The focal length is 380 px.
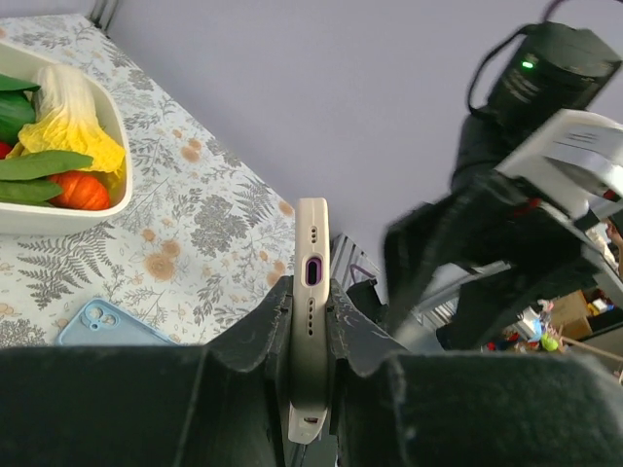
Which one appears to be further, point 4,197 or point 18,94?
point 18,94

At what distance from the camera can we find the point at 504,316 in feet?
0.850

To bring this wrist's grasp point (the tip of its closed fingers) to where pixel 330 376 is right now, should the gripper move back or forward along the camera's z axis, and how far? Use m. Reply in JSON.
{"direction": "back", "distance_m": 0.054}

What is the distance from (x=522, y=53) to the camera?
24.2 cm

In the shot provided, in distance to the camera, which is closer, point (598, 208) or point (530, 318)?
point (598, 208)

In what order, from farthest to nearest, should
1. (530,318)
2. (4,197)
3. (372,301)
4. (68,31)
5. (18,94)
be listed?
(530,318) > (68,31) > (372,301) > (18,94) > (4,197)

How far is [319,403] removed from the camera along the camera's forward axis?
108 millimetres

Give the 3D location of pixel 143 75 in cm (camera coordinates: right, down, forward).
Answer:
(-35.8, -34.2, 79.6)

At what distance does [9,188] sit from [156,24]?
57.1 cm

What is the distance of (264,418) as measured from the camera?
60 mm

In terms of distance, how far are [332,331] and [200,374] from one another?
0.193 feet

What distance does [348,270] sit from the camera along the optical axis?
0.902 metres

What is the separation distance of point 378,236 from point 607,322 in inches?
169.90

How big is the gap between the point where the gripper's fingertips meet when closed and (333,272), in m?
0.711

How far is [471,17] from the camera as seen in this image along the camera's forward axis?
2.178 ft

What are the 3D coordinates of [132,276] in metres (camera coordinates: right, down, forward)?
(-0.250, 0.055, 0.525)

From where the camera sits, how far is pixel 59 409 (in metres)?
0.031

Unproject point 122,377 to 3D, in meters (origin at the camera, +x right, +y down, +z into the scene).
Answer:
(-0.016, 0.012, 0.032)

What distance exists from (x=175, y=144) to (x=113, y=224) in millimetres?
253

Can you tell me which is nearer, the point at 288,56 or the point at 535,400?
the point at 535,400

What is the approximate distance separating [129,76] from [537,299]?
82.0cm

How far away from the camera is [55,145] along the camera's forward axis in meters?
0.452

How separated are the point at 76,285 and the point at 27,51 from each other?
13.10 inches

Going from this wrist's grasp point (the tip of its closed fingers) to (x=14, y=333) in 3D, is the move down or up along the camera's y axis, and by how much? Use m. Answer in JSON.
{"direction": "down", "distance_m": 0.083}

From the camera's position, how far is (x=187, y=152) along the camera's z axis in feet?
2.469

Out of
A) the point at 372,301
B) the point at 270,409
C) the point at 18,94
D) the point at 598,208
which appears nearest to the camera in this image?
the point at 270,409

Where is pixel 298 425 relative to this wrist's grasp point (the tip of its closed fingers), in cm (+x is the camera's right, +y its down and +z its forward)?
(-0.3, 4.0, -3.1)
